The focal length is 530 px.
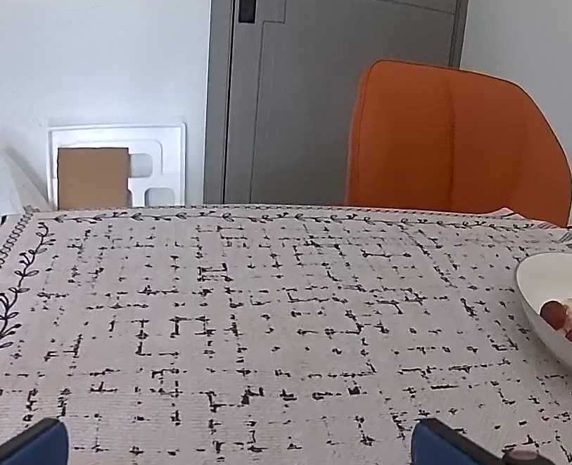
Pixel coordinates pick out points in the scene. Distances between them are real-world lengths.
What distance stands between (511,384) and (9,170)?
1557mm

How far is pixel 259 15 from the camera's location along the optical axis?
1602mm

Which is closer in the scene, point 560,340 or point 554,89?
point 560,340

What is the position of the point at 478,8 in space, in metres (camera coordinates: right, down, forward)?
(0.678, -0.796, 1.631)

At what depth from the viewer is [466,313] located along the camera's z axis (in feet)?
1.362

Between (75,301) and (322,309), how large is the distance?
190mm

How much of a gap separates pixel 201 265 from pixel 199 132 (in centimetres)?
135.6

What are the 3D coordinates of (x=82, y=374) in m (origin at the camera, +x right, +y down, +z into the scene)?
(-0.126, 0.086, 0.299)

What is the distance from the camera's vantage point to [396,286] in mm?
445

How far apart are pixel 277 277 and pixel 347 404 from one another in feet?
0.498

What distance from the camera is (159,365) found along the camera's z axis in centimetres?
31.5

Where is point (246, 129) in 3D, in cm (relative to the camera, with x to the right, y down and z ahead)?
(-12.9, -35.0, 174.9)

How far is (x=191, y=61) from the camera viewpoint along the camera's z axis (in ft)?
5.363

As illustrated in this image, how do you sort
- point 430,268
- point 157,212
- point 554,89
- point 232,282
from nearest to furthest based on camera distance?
1. point 232,282
2. point 430,268
3. point 157,212
4. point 554,89

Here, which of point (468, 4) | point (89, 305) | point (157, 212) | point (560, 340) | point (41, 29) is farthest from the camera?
point (468, 4)

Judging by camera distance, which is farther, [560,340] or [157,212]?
[157,212]

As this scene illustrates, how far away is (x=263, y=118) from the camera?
1.743 meters

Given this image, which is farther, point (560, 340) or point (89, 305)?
point (89, 305)

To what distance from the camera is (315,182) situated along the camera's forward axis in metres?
1.865

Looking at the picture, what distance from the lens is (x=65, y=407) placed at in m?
0.270

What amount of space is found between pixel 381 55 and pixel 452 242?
1.359 m

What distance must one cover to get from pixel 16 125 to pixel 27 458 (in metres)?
1.765

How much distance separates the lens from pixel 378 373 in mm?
339
